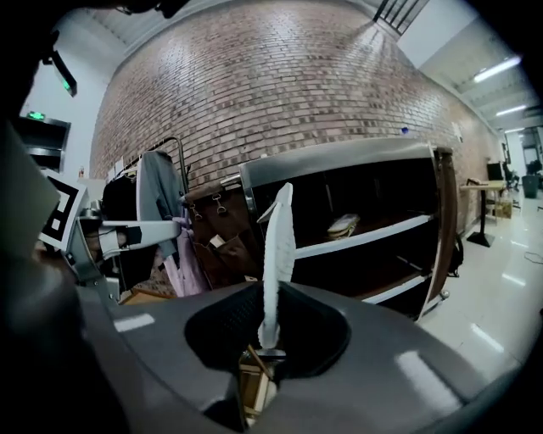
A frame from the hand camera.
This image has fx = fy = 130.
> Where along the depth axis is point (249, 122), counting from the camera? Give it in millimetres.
771 mm
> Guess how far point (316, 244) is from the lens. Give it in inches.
16.6 in
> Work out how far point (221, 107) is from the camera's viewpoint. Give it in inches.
30.0 in
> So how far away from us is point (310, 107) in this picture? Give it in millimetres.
735 mm
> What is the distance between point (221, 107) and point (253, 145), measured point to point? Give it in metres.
0.444 m
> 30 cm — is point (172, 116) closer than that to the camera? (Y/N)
N
